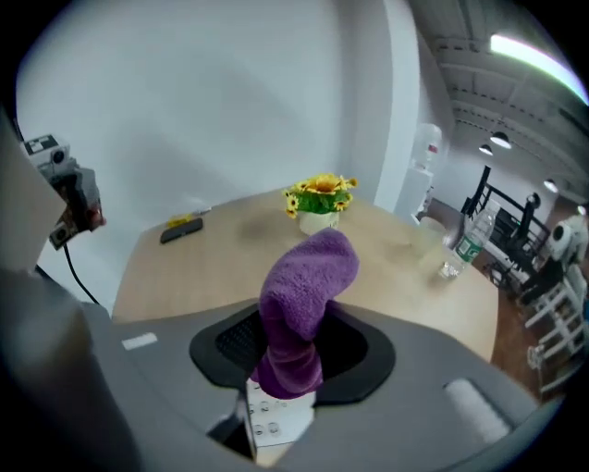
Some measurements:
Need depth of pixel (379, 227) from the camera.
45.1 centimeters
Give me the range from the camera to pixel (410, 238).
39.9 centimeters
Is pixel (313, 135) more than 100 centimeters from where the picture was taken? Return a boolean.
False
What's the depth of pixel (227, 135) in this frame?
47.7 centimeters
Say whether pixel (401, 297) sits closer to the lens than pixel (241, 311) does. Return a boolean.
False
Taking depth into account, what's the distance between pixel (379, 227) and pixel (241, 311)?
50.7 centimeters
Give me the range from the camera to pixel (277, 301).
7.8 centimeters
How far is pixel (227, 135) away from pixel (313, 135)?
46.1 centimeters
